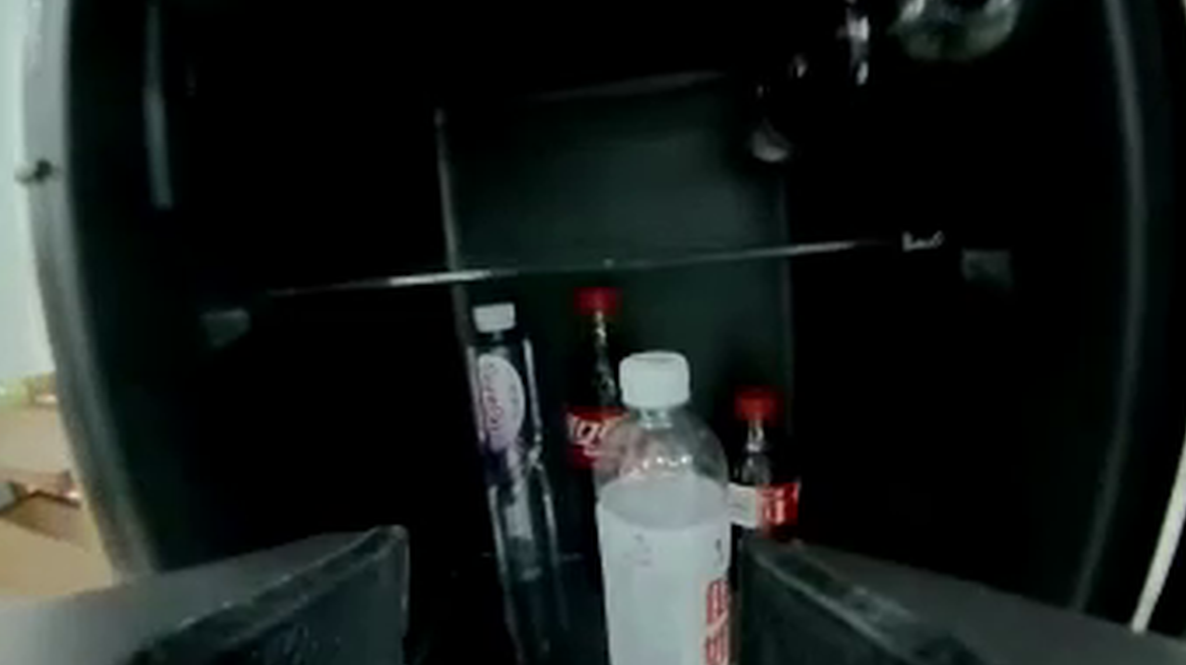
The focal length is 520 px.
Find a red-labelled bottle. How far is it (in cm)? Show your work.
Location: (593, 393)
Endpoints: (594, 288), (594, 460)
Apparent span = 460 - 288 = 172 px
Real span ≈ 12.4 cm
Depth = focal length · real span / apparent span = 520 · 12.4 / 172 = 37.5 cm
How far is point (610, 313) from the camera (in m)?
0.38
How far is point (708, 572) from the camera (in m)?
0.22
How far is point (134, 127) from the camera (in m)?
0.17
